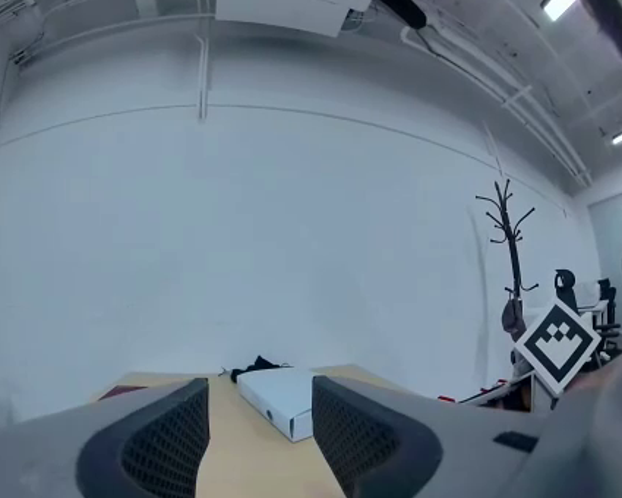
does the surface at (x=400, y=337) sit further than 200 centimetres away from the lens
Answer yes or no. No.
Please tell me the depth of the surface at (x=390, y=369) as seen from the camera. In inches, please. It's 40.0 inches away.
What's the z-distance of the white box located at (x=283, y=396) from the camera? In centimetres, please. 45.3 centimetres, roughly.
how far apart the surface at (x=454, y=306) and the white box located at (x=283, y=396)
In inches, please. I'd say 48.1 inches.
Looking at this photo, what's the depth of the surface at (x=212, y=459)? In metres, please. Roughly 0.266 metres.
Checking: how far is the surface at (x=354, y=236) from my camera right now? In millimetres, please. I'd estimate 1110 millimetres.
